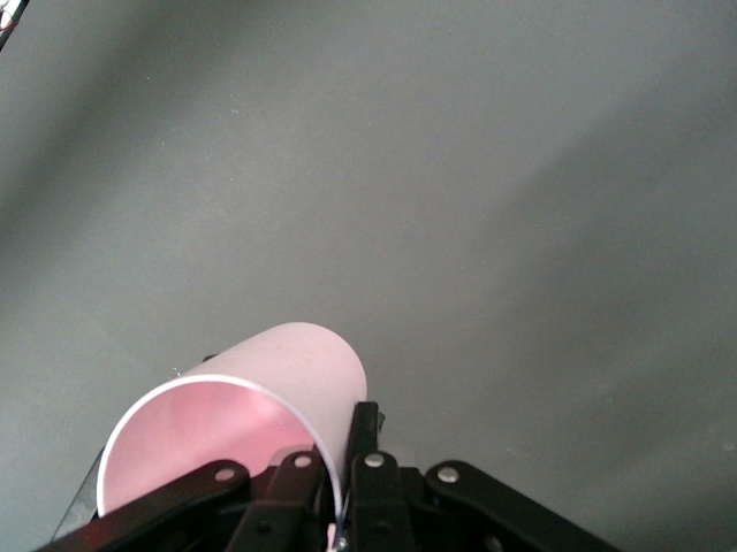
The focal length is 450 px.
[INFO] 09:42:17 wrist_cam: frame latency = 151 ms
How much extra depth does the point at (304,200) have over the cup at pixel (248,414)? A rough figure will do. Tell me briefly.
=> Close to 363 mm.
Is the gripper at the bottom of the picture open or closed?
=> The gripper is closed.
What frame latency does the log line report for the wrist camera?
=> 151 ms
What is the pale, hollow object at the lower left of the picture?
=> It is a pink cup lying on its side.
Is the point at (468,168) or the point at (559,523) the nearer one? Tell me briefly.
=> The point at (559,523), it seems.
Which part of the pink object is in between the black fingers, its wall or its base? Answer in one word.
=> Wall
